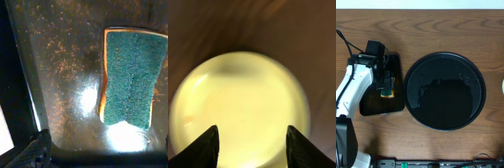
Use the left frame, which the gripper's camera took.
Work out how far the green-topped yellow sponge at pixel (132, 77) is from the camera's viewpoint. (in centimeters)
12.5
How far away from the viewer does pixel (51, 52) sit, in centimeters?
16.1
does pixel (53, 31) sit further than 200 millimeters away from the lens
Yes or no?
No.
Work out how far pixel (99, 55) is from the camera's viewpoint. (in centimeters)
15.2
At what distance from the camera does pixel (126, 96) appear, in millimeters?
131
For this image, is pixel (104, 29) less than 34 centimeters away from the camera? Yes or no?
Yes.
